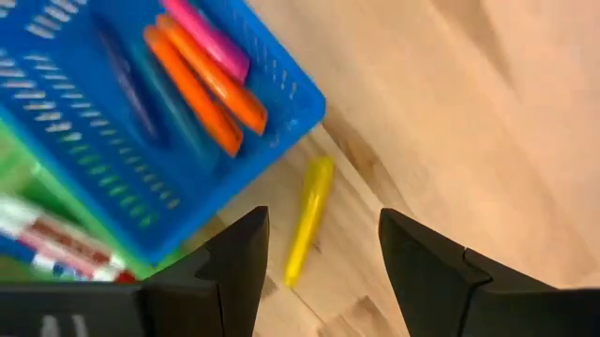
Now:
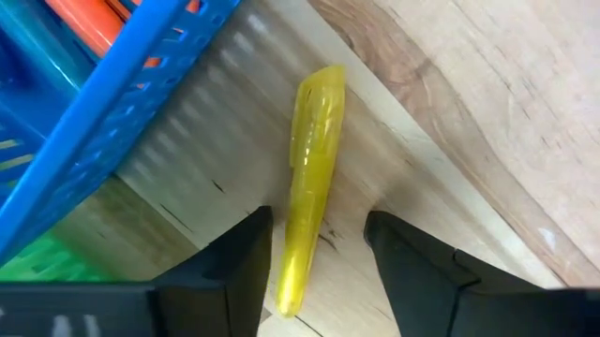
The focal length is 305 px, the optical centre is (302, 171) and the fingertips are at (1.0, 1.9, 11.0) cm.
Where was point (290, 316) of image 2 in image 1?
[290, 289]
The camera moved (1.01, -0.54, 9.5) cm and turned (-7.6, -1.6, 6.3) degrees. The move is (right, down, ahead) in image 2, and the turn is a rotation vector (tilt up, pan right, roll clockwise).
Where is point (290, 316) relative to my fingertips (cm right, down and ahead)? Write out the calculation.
In image 1: (290, 289)
Lens distortion: small
With the camera's turn undone = (290, 289) rotated by (7.6, 1.6, -6.3) degrees = (309, 245)
Parallax in y = 245 - 316 = -71 px
Pixels from centre = 245 - 171 = 74 px
Depth = (focal length · move down - pixels from centre · move ahead) / parallax = (305 · (-0.54) - 74 · 9.5) / (-71) = (-164.7 - 703) / (-71) = -867.7 / (-71) = 12.2 cm
Right of the camera = (x - centre x) · depth / focal length = (290 - 302) · 12.2 / 305 = -0.5 cm
Down from the camera = (y - centre y) · depth / focal length = (316 - 171) · 12.2 / 305 = 5.8 cm
From the fingertips = (right, down, depth) - fingertips = (-0.5, 5.8, 12.2) - (1.0, 1.9, 11.0) = (-1.5, 3.9, 1.2) cm
Would the fingertips close on that exact spot? no
